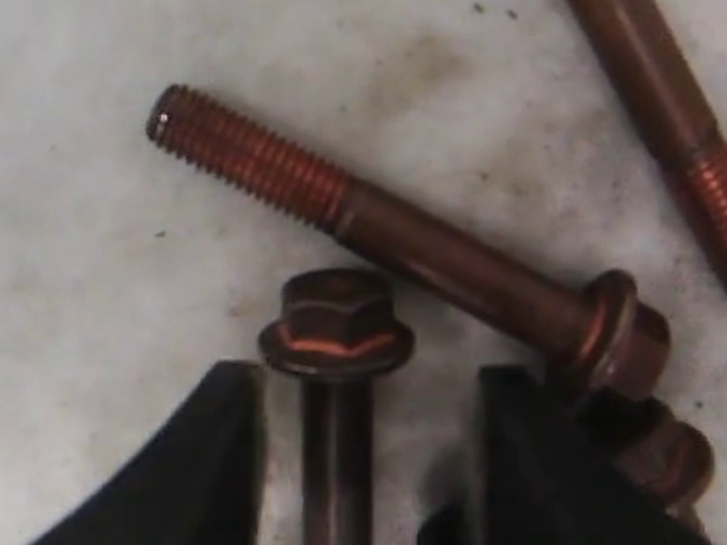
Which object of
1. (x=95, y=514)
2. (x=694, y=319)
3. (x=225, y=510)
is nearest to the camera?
(x=95, y=514)

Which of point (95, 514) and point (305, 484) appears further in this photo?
point (305, 484)

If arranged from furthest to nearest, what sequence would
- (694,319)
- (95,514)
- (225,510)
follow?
1. (694,319)
2. (225,510)
3. (95,514)

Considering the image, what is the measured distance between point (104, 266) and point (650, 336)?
0.241 ft

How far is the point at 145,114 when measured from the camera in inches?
4.82

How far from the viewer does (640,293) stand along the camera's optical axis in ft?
0.436

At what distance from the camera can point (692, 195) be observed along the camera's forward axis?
123mm

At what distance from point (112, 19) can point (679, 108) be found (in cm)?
7.6

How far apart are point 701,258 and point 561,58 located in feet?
0.116

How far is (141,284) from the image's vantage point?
12.8 cm

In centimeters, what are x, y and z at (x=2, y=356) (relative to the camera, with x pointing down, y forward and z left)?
(1.2, 12.9, 5.0)

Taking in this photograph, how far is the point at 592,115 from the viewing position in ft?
0.414

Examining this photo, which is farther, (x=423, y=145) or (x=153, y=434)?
(x=423, y=145)

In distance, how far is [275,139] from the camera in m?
0.118

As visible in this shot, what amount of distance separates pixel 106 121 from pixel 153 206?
0.043 feet

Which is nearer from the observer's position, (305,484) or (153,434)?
(153,434)

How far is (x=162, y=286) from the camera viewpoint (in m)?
0.128

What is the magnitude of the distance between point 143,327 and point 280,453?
2.7 centimetres

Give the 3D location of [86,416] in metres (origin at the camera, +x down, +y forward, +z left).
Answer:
(0.020, 0.132, 0.039)

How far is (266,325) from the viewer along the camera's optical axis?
0.428 feet

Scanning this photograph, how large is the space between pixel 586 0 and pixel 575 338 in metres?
0.044

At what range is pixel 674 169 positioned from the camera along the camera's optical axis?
0.123 m

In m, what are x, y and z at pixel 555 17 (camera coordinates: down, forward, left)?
(-0.035, 0.122, -0.026)
